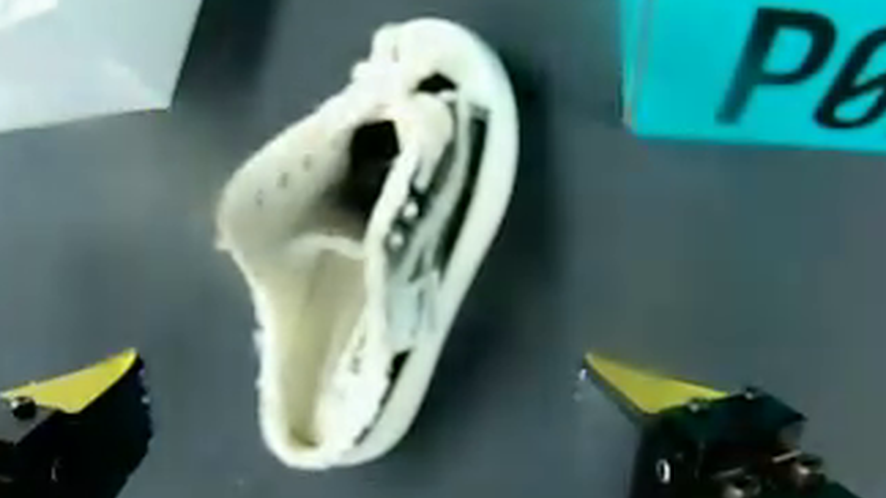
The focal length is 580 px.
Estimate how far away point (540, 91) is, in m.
0.354
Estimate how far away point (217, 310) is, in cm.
36.3
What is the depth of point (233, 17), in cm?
47.3
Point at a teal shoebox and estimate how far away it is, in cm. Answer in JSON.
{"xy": [857, 36], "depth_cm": 18.3}
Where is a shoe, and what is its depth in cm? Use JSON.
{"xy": [378, 217], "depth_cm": 24.0}
